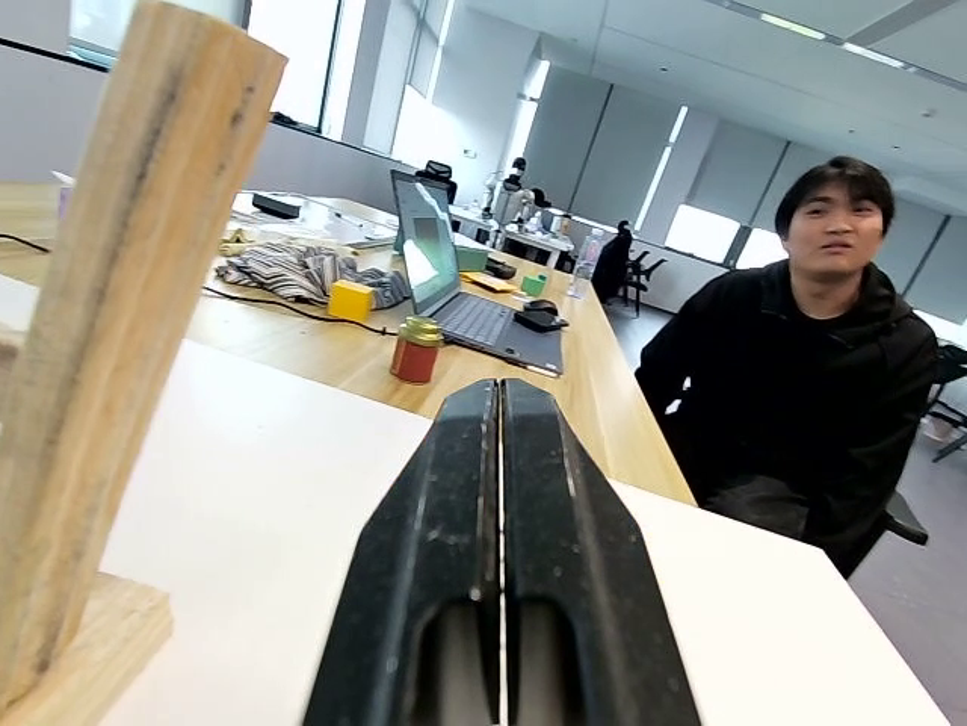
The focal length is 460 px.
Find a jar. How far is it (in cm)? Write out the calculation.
Pixel: (420, 336)
Endpoints: (411, 382), (424, 318)
Size in the image = √((424 - 411)² + (382 - 318)²) = 65 px
True size ≈ 7.8 cm
Depth = focal length × true size / size in the image = 460 × 7.8 / 65 = 55.2 cm
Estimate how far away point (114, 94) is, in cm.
9.8
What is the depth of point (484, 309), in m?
1.00
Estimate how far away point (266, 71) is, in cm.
11.3
